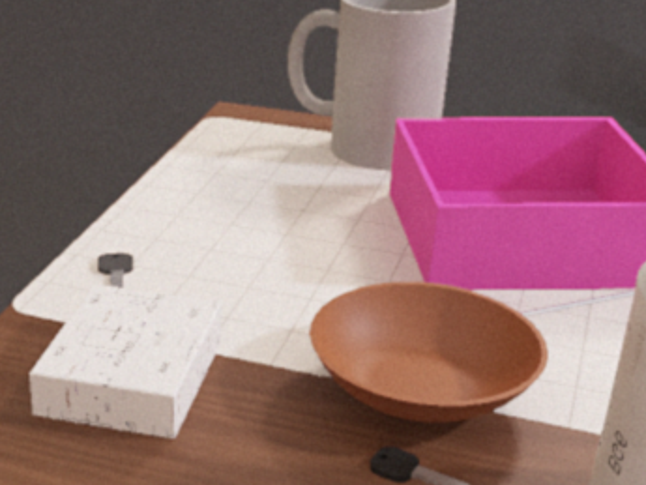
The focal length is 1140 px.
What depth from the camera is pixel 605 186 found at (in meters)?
0.77

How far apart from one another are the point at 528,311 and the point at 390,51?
0.728 ft

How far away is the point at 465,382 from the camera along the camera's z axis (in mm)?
567

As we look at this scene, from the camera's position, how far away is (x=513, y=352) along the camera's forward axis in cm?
57.1

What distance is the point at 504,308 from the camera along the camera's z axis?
585 mm

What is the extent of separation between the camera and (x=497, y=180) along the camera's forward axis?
776mm

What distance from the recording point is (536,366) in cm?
54.4

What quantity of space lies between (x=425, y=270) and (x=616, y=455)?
0.743ft

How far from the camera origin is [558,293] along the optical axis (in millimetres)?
663

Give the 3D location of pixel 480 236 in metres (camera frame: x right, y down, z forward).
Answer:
(0.085, -0.003, 0.645)

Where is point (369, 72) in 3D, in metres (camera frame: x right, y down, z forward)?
(0.030, -0.113, 0.780)

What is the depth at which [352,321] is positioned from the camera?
23.10 inches

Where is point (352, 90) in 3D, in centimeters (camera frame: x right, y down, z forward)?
(1.9, -10.3, 79.3)

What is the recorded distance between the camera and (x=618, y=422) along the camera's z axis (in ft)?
1.48
